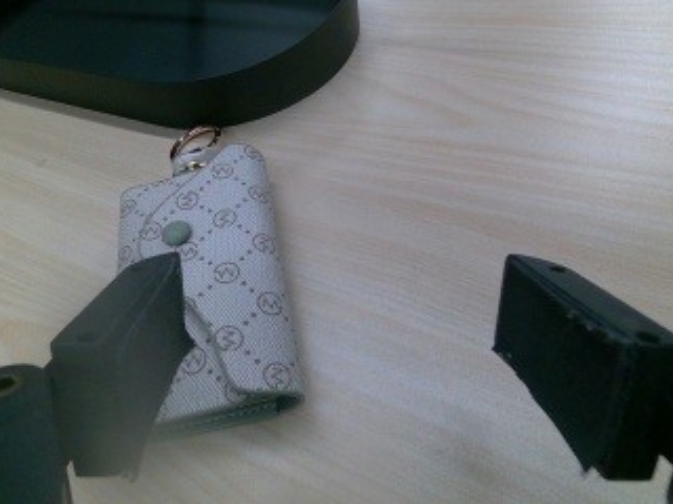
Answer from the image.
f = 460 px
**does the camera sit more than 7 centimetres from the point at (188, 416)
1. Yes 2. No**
1

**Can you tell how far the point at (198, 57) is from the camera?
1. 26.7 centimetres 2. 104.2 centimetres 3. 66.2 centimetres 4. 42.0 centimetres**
1

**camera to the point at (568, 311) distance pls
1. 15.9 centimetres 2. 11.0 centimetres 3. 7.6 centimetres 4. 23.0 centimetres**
3

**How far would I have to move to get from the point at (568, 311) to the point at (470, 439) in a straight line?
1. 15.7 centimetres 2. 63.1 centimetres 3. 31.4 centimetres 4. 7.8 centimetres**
4

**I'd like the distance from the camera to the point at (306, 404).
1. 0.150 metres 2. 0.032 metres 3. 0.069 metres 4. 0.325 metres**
1

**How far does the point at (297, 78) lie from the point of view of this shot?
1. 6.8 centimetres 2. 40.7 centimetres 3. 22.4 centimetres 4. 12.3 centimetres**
3

